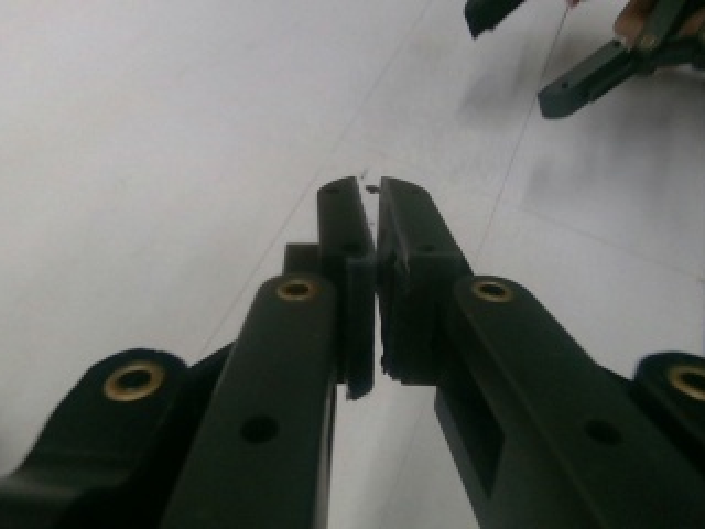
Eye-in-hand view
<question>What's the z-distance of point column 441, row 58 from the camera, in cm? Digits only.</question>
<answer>31.7</answer>
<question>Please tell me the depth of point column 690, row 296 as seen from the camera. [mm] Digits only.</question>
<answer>237</answer>
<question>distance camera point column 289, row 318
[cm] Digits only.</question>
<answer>7.4</answer>
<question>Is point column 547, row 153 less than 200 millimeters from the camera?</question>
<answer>no</answer>
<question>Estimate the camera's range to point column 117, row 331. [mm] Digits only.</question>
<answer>198</answer>
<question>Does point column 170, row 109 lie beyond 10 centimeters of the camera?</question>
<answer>yes</answer>
